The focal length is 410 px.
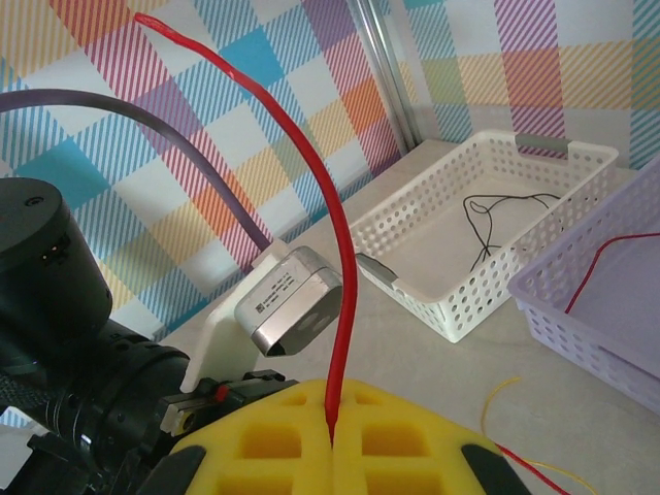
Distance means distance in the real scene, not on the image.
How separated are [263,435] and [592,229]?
0.437 m

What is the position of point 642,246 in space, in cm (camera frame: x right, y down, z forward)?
(34.6, -0.2, 43.7)

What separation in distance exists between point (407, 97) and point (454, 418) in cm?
65.5

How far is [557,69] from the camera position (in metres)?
0.555

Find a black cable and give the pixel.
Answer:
[488, 210]

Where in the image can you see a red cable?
[348, 260]

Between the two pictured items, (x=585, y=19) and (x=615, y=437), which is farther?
(x=585, y=19)

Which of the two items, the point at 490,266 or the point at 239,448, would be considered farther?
the point at 490,266

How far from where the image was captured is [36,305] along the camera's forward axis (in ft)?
0.484

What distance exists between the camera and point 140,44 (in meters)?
0.593

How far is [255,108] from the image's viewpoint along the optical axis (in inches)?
27.98

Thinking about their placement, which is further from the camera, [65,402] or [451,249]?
[451,249]

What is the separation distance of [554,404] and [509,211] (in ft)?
0.950

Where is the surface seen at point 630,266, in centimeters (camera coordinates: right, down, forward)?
(32.5, 1.9, 42.7)

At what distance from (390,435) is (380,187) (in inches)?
29.12

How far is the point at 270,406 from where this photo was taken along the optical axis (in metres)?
0.076

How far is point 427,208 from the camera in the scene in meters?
0.617

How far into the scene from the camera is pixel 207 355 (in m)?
0.170

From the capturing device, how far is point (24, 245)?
138 millimetres
